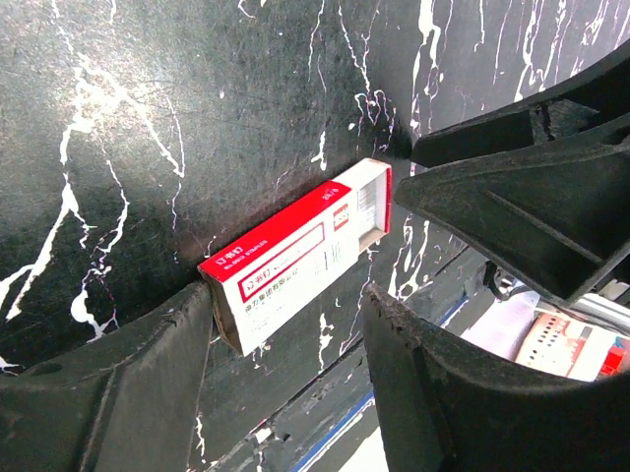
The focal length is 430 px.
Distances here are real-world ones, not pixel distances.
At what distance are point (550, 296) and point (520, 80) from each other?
0.629 feet

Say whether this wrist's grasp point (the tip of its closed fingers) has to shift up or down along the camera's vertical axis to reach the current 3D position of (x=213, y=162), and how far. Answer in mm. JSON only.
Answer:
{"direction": "up", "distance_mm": 42}

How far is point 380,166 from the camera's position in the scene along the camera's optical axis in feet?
0.602

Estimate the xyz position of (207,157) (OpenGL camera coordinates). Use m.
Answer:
(-0.033, 0.024, -0.129)

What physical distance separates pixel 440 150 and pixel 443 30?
0.056 m

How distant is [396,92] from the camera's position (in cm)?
19.3

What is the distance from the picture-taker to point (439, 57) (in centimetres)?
21.0

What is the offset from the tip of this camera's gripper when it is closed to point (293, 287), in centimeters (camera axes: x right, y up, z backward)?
(0.3, 0.0, -1.2)

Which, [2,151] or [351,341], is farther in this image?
[351,341]

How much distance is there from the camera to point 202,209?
0.135 meters

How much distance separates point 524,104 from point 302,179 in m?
0.108

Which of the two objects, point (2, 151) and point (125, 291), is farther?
point (125, 291)

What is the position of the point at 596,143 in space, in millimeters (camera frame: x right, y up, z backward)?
(91, 30, -143)

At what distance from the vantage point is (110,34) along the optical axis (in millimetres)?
96

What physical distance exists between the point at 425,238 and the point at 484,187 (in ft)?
0.373

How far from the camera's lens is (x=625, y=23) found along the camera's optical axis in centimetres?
46.6

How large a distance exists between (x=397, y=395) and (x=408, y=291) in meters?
0.198

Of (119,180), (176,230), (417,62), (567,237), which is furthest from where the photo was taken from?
(417,62)

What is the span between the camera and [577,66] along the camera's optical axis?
394 mm

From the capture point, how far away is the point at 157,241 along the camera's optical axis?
0.416 ft

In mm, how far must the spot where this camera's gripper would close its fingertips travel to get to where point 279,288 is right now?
6

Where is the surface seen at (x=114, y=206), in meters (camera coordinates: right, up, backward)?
(-0.054, 0.008, -0.112)

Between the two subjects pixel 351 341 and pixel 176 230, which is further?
pixel 351 341

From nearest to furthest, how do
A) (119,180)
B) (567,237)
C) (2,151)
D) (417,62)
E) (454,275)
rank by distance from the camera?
(2,151) → (119,180) → (567,237) → (417,62) → (454,275)

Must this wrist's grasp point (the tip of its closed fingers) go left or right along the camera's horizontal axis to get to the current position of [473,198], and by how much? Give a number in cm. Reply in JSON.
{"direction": "right", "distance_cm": 7.4}

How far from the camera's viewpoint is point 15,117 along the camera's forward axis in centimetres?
8.8
